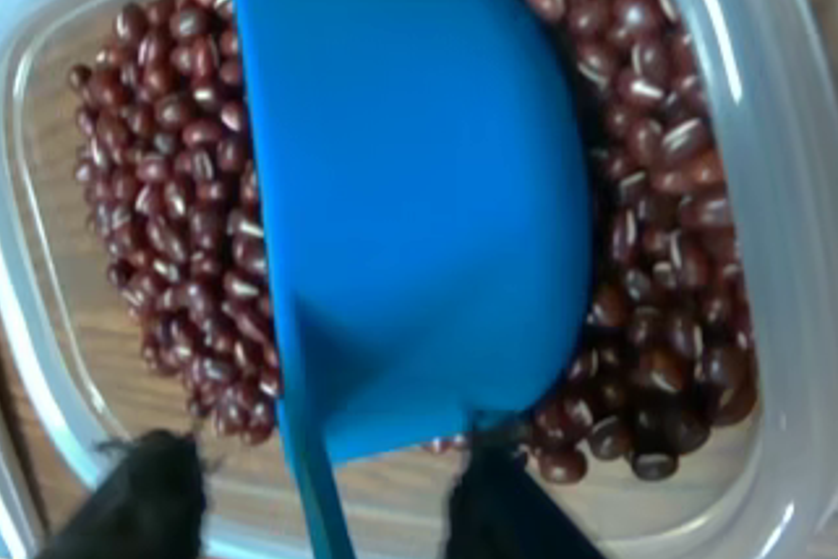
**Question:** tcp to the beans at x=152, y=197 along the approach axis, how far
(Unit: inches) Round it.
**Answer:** About 3 in along the axis.

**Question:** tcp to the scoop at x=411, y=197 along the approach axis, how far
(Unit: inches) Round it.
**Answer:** About 1 in along the axis.

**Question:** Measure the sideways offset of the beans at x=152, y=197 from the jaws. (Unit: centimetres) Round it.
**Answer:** Best guess: 4 cm left.

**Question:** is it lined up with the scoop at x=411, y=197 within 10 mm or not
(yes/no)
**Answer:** No

